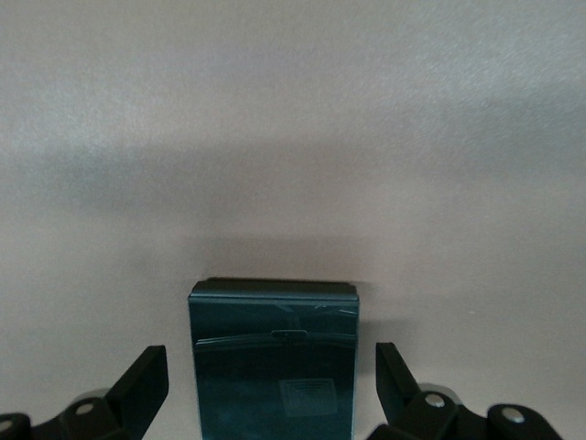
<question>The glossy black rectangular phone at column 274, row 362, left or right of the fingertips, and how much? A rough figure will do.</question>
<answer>2 millimeters right.</answer>
